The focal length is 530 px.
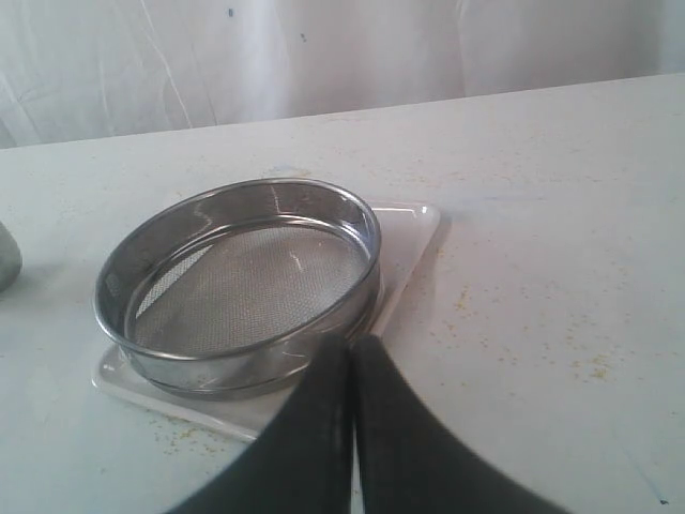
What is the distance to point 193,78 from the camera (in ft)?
2.739

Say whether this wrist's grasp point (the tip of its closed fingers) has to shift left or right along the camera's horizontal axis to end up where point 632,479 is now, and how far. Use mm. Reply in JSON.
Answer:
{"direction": "right", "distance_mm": 137}

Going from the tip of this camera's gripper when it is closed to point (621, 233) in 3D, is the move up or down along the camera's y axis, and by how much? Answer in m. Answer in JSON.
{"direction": "up", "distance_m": 0.034}

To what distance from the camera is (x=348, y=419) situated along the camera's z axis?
93mm

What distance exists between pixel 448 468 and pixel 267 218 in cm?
42.2

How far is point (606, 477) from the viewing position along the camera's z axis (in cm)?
25.7

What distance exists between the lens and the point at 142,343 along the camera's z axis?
0.393 m

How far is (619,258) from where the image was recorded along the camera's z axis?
0.382 m

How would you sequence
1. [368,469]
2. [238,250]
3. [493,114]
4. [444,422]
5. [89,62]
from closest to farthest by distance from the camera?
[368,469]
[444,422]
[238,250]
[493,114]
[89,62]

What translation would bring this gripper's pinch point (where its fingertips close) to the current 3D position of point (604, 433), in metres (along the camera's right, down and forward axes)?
(0.134, 0.069, 0.156)

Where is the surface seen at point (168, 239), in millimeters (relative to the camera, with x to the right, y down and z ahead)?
(-147, 4, 452)

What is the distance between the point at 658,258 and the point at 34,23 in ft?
2.994

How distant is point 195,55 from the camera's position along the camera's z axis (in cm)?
81.3

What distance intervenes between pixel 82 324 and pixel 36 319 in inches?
2.04

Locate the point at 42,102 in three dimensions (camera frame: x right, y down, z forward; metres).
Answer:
(-0.512, -0.227, 0.912)

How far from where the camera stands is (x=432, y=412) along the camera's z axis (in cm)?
30.4

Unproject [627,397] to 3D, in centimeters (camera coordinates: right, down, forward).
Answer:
(15.6, 8.9, 29.0)

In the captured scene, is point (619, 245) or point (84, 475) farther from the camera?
point (619, 245)

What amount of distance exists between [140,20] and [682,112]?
72.9cm

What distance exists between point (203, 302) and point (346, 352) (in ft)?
1.112

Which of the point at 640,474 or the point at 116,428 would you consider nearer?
the point at 640,474

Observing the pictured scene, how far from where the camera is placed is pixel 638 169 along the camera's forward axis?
1.550 feet

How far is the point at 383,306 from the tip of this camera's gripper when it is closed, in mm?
262

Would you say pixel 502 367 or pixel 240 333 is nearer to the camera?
pixel 502 367

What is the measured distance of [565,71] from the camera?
0.713m

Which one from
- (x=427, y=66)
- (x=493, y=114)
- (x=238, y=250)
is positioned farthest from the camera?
(x=427, y=66)

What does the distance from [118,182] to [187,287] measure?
11.77 inches
